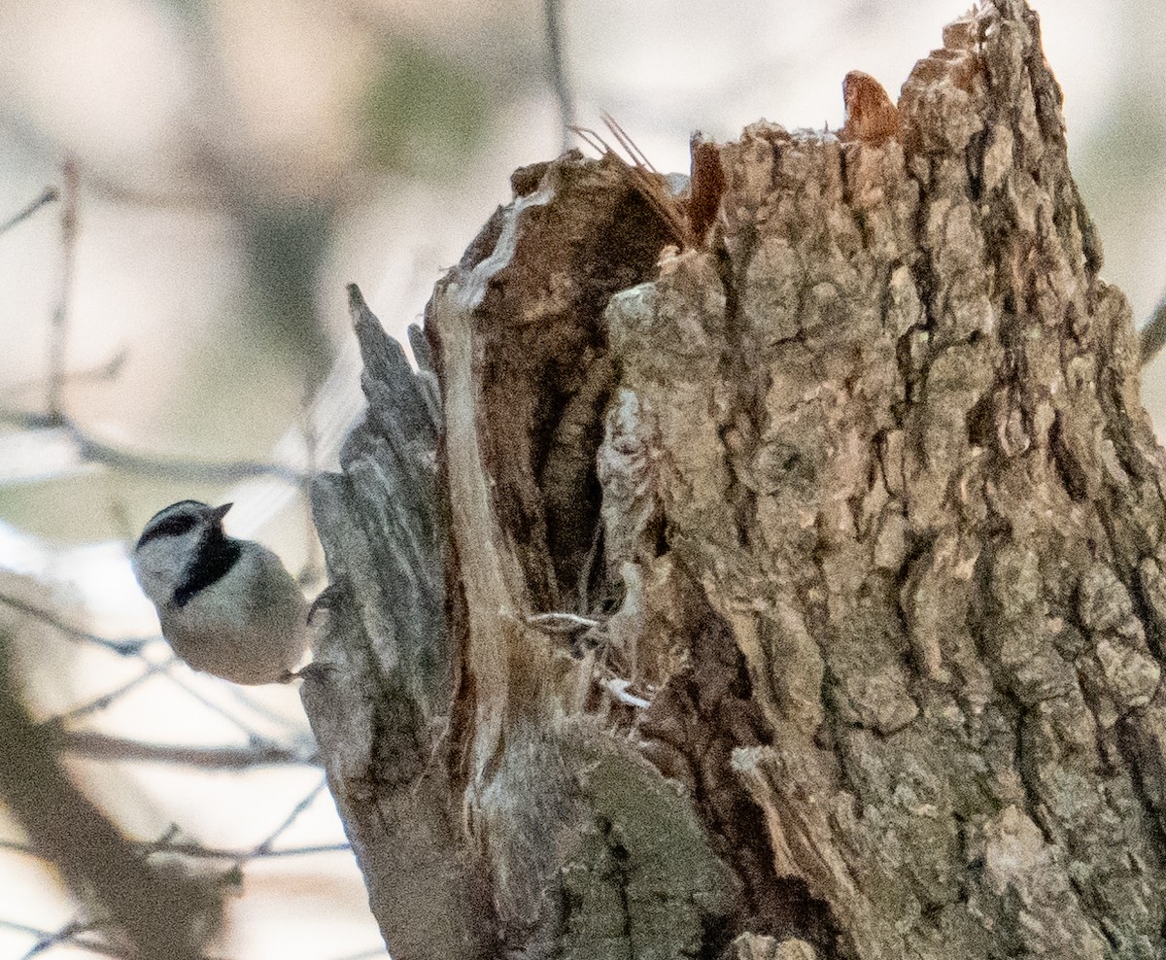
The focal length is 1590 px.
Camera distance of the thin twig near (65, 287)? 676 mm
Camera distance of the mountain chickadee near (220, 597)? 777 mm
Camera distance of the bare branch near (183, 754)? 742 mm
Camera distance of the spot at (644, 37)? 660 mm
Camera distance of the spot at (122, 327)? 677 mm
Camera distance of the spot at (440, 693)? 557 mm
